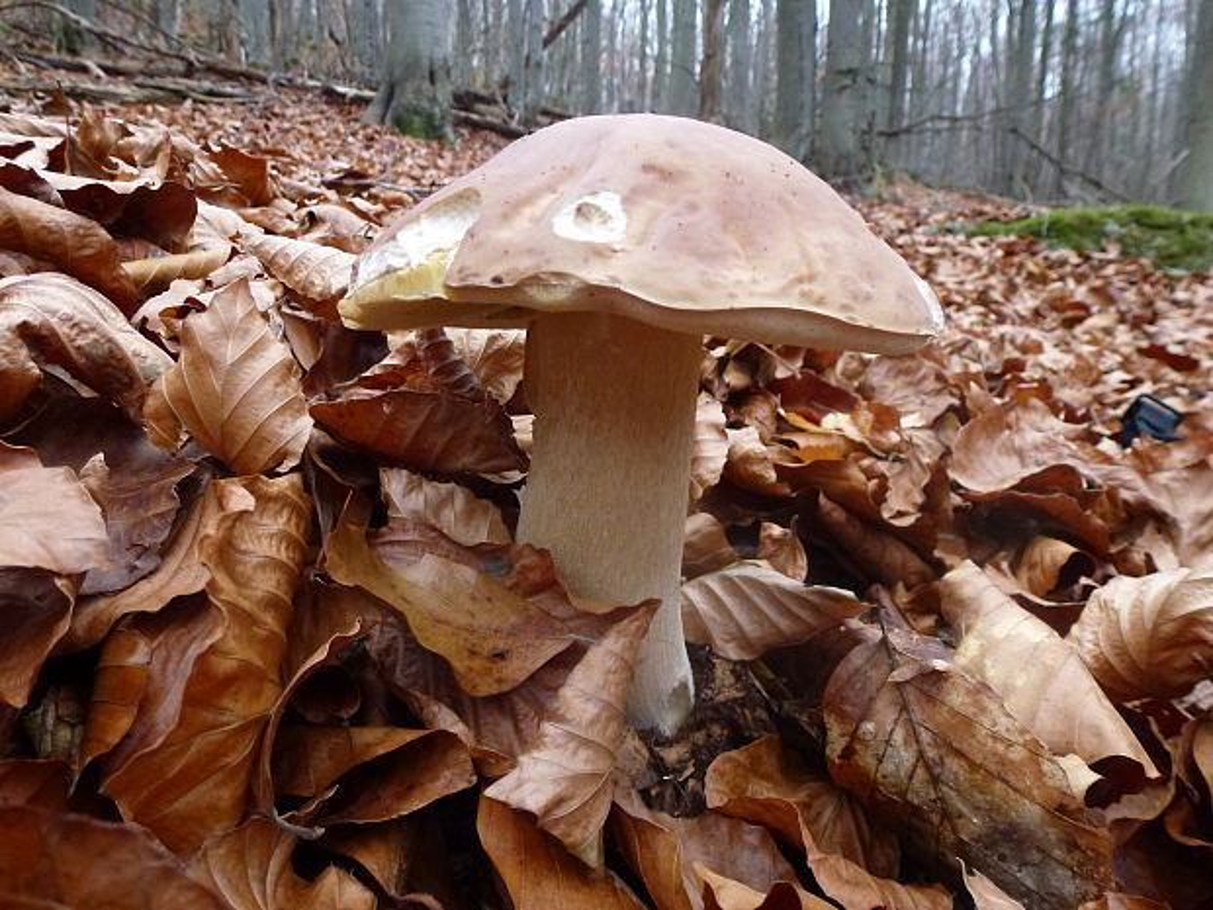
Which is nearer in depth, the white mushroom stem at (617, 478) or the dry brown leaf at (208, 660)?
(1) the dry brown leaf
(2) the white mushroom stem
(1) the dry brown leaf
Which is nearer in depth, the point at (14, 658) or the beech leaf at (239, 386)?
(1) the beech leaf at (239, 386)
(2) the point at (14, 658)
(2) the point at (14, 658)
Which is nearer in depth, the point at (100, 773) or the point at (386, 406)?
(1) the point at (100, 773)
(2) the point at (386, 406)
(1) the point at (100, 773)
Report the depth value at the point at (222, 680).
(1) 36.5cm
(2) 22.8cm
(2) 22.8cm
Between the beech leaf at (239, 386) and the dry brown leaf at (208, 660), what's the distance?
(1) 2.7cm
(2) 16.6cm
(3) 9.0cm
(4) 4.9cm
(3) 9.0cm
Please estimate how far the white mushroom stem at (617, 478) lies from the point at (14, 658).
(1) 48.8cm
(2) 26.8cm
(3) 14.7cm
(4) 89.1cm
(3) 14.7cm
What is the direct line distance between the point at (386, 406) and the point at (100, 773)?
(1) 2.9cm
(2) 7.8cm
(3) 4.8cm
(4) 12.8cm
(4) 12.8cm
